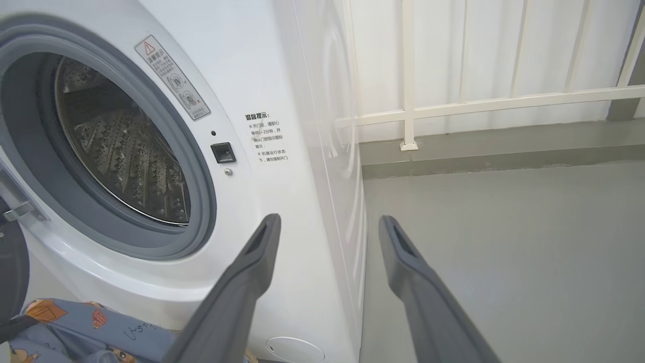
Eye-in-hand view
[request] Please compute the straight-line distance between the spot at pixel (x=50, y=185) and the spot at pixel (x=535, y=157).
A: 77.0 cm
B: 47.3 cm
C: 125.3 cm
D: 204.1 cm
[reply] C
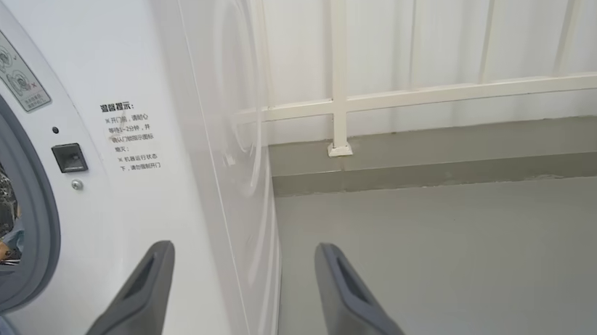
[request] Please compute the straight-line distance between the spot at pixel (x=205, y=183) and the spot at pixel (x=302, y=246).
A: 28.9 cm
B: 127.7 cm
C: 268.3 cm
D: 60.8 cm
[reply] D
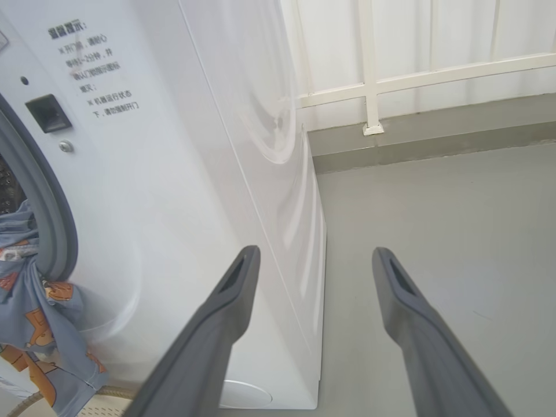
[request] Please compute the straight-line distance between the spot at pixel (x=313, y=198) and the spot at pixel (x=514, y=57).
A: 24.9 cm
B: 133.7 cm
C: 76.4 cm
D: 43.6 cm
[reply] C
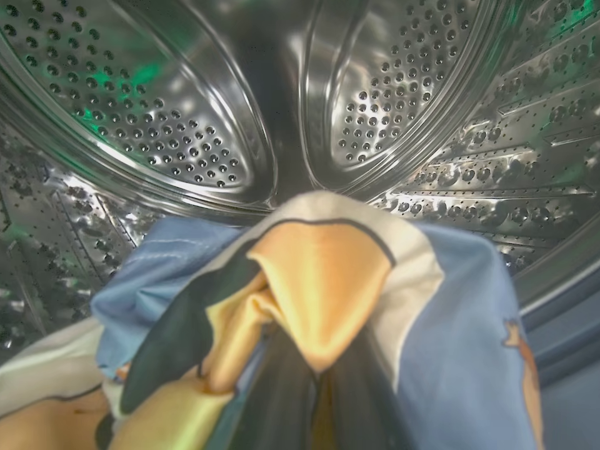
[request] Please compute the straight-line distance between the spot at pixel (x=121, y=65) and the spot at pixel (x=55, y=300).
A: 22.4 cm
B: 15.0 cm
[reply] A
